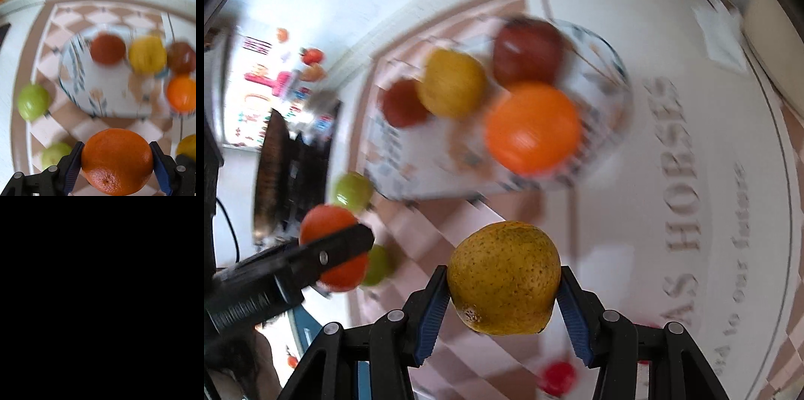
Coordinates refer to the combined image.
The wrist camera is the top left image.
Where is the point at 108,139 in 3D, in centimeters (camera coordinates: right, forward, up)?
(0.7, 8.9, -3.0)

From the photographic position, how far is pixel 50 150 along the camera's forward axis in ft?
0.520

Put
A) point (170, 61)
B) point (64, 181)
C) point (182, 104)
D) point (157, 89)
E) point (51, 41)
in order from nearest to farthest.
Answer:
point (64, 181) < point (182, 104) < point (170, 61) < point (157, 89) < point (51, 41)

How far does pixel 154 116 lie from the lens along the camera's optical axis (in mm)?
205

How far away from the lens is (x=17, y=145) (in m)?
0.200

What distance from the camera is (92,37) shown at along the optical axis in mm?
207

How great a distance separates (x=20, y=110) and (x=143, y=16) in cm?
31.2

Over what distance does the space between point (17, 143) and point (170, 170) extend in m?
0.251

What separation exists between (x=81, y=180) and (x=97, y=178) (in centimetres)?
14.1

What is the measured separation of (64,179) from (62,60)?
0.199 metres

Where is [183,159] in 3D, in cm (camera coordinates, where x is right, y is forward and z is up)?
(10.2, 11.4, -7.2)

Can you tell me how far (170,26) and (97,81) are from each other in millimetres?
231

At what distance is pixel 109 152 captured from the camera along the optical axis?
0.083 meters

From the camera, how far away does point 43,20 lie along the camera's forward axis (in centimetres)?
24.1

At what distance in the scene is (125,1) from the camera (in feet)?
0.813

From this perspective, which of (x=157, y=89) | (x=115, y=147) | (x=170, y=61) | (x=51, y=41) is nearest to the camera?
(x=115, y=147)

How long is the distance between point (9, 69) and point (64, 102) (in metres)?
0.155

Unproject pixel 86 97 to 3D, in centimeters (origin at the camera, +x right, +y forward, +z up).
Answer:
(-1.8, 19.5, 0.1)

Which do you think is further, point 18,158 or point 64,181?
point 18,158

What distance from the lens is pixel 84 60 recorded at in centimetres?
21.0

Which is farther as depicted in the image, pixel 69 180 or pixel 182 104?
pixel 182 104

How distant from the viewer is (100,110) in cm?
18.7

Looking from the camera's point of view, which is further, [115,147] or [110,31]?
[110,31]
